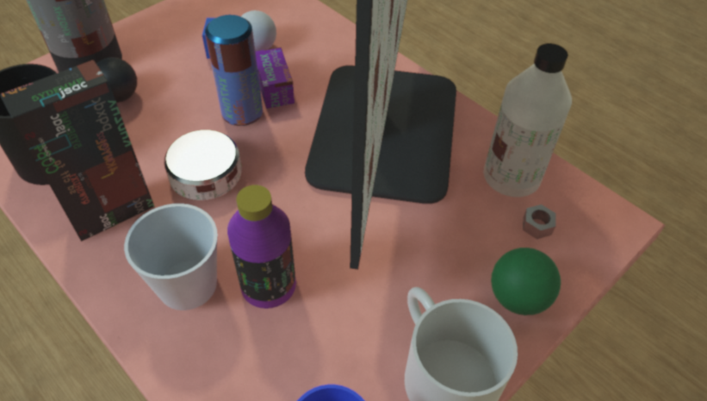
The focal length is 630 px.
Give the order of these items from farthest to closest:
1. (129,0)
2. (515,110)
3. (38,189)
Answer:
(129,0)
(38,189)
(515,110)

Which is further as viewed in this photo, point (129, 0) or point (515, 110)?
point (129, 0)

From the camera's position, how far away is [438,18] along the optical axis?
216.4 cm

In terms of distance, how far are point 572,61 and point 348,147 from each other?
4.945 feet

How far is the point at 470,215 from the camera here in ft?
2.337

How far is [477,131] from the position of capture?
0.796 metres

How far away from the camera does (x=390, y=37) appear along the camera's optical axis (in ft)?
1.891

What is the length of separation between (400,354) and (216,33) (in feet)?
1.309

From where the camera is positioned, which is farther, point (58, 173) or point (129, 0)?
point (129, 0)

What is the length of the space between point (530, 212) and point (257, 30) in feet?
1.414

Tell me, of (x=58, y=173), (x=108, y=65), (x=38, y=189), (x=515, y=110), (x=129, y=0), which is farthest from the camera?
(x=129, y=0)

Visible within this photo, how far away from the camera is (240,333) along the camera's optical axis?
61.6 cm

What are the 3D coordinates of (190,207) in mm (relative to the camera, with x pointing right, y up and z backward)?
(-158, -7, -609)

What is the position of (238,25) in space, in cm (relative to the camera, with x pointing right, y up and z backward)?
(-12.9, 19.7, -70.5)

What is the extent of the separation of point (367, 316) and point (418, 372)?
0.391ft

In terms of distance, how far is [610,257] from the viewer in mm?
680

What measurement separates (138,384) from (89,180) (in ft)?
0.679

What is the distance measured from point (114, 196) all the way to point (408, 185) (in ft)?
1.062

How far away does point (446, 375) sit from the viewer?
23.17 inches

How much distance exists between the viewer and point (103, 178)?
63.9 centimetres

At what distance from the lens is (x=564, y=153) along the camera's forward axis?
177.6cm

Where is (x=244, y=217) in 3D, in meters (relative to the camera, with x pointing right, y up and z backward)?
(-0.095, -0.015, -0.542)
